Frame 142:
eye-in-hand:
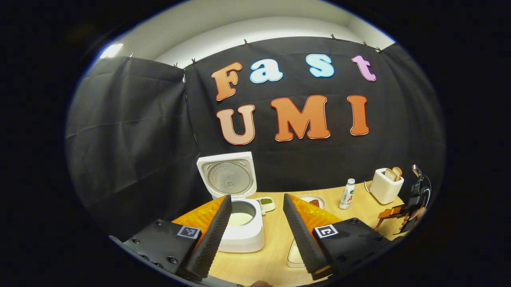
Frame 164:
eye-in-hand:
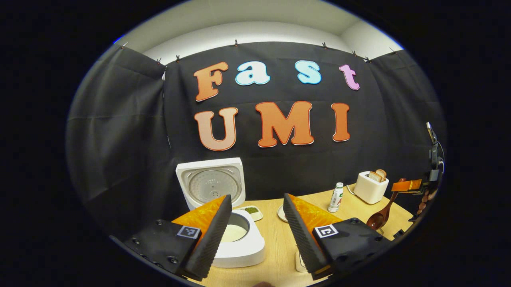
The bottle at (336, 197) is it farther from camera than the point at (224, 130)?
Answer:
No.
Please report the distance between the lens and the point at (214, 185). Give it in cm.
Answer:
40
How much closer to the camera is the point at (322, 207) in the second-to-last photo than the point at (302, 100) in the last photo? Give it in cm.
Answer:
20
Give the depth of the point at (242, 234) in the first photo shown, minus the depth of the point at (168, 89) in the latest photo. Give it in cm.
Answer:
-51
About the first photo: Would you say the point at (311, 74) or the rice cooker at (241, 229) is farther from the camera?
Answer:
point at (311, 74)
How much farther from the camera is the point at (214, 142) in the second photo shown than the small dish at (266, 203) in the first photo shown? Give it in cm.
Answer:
15
